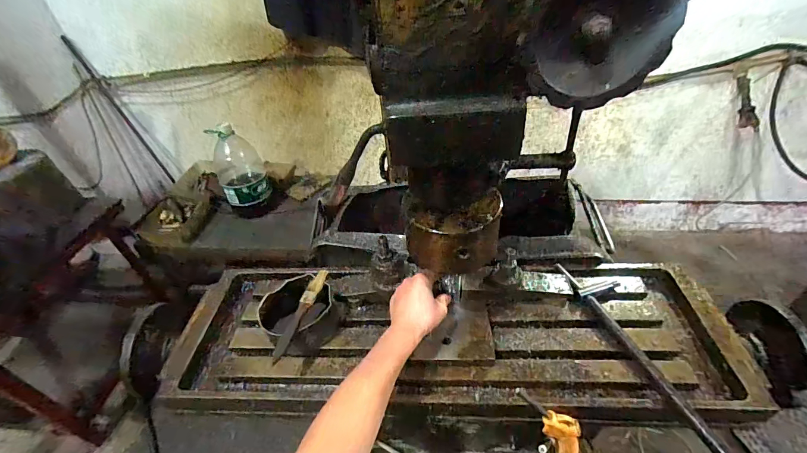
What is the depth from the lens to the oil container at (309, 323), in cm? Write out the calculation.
Edges: (266, 334), (342, 305)
True size across the view ≈ 12.2 cm
Size in pixels = sqrt((342 - 266)^2 + (334 - 305)^2) = 81 px
Focal length ≈ 370 px
Distance from the camera = focal length * true size / size in pixels = 370 * 12.2 / 81 = 55.7 cm
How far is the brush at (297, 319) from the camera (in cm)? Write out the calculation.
Edges: (325, 270), (272, 364)
True size across the view ≈ 15.6 cm
Size in pixels = sqrt((325 - 272)^2 + (364 - 270)^2) = 108 px
Distance from the camera = focal length * true size / size in pixels = 370 * 15.6 / 108 = 53.4 cm
